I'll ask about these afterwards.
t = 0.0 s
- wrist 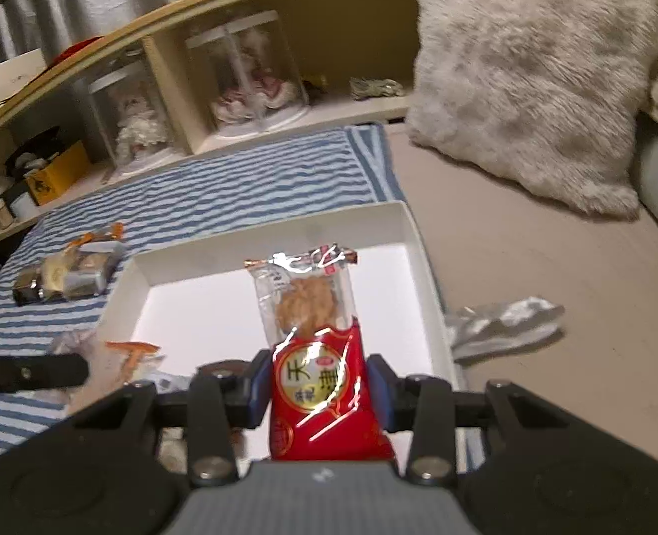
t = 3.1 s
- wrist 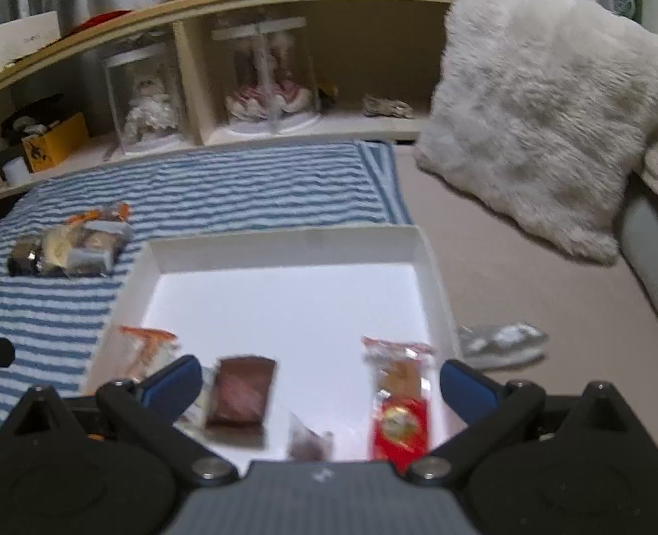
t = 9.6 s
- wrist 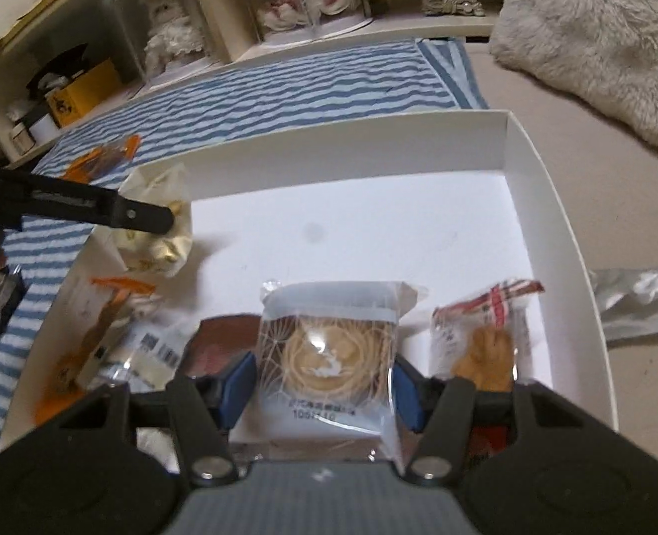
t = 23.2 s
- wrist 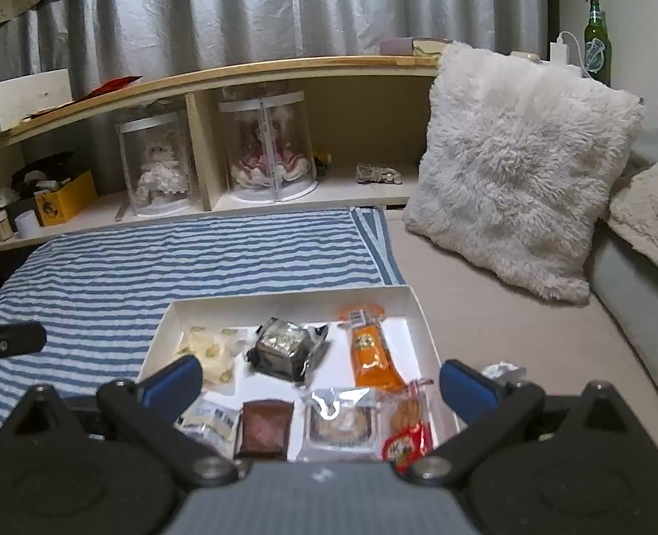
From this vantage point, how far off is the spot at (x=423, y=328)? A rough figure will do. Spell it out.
forty-two centimetres

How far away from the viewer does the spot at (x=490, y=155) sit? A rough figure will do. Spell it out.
fifty-one centimetres

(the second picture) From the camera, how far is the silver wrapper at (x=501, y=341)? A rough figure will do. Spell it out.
thirty-four centimetres

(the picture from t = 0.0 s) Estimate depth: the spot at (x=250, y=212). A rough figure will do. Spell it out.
forty-eight centimetres

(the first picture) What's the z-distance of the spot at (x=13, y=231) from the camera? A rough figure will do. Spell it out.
seventy-four centimetres

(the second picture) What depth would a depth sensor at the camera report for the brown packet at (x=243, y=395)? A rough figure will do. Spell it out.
thirty centimetres

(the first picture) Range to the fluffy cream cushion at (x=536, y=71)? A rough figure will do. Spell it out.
thirty-four centimetres

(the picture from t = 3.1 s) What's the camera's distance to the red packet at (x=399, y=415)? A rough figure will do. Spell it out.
twenty-six centimetres

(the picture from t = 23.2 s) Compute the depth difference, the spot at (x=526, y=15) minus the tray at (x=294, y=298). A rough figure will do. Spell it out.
thirty-one centimetres

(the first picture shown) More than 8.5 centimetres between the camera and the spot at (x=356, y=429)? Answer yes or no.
yes

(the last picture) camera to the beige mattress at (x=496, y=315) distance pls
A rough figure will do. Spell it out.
fifty-one centimetres

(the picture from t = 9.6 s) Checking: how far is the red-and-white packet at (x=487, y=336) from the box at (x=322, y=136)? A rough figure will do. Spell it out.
nineteen centimetres

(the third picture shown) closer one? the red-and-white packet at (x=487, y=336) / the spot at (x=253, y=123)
the red-and-white packet at (x=487, y=336)

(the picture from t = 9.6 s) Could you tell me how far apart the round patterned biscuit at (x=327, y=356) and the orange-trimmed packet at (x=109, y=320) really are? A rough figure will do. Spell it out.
seventeen centimetres

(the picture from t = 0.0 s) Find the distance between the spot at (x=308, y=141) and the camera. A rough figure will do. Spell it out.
sixty centimetres

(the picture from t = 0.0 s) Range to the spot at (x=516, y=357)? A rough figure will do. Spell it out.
twenty-eight centimetres

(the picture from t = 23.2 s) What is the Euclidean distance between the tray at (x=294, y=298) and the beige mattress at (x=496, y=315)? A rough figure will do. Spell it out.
thirty centimetres

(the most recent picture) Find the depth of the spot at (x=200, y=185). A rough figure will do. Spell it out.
seventy-one centimetres

